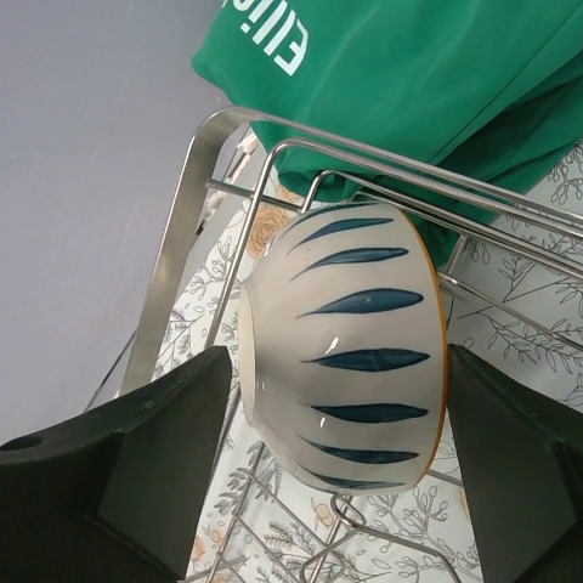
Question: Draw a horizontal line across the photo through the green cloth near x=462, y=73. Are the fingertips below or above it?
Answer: below

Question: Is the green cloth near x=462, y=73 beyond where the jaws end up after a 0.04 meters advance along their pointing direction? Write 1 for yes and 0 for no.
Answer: 1

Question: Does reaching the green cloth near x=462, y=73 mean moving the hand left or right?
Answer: right

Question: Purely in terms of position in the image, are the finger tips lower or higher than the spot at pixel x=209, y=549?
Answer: higher

